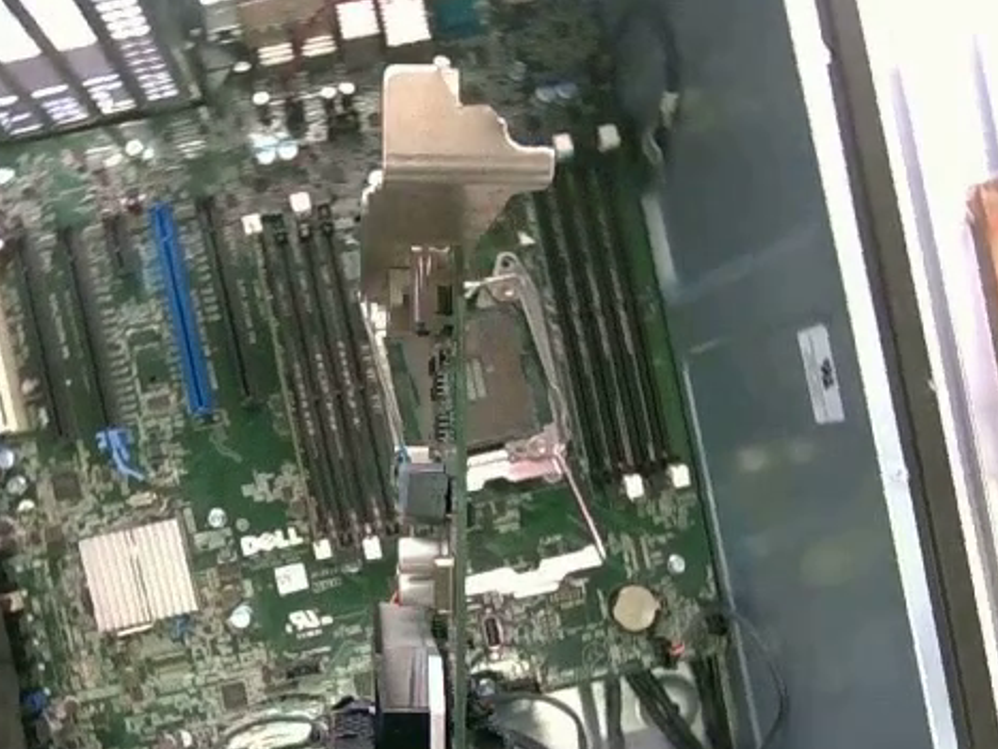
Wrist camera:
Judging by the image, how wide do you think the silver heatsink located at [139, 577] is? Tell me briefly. Something like 5cm.
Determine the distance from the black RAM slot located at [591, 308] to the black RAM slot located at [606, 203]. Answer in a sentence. My estimate is 5cm.
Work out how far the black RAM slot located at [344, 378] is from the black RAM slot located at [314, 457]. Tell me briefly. Looks like 4cm.
